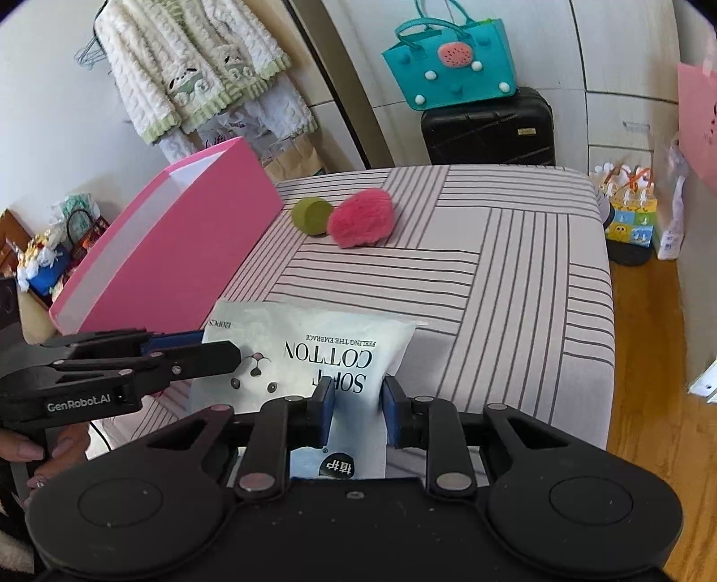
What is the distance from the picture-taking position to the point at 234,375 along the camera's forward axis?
177 millimetres

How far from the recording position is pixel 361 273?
278mm

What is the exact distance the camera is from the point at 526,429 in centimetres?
7.7

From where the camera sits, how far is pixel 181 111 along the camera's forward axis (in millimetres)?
777

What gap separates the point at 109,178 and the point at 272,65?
0.893 meters

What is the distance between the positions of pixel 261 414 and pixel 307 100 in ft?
4.449

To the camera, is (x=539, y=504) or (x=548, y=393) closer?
(x=539, y=504)

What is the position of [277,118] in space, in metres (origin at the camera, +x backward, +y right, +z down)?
(-1.113, -0.299, -0.748)

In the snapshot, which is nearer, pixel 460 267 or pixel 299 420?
pixel 299 420

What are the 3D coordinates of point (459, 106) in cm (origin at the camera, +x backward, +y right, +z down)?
(-70.2, 26.6, -52.2)

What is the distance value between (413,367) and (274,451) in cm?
15.0

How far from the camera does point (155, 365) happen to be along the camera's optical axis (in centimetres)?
14.3

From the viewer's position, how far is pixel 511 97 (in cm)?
64.7

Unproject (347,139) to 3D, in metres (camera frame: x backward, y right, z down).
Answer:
(-1.233, -0.031, -0.701)

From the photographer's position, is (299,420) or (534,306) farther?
(534,306)

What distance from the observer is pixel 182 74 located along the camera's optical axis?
709 mm

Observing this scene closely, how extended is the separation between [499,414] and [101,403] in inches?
6.08

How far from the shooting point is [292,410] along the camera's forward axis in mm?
99

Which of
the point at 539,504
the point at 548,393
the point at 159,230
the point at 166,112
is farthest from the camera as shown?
the point at 166,112

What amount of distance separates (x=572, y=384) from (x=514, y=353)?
0.042 meters

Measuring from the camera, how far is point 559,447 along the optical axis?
0.061m

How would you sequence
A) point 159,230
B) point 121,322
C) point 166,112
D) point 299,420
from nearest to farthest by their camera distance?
point 299,420, point 121,322, point 159,230, point 166,112

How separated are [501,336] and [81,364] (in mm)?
241
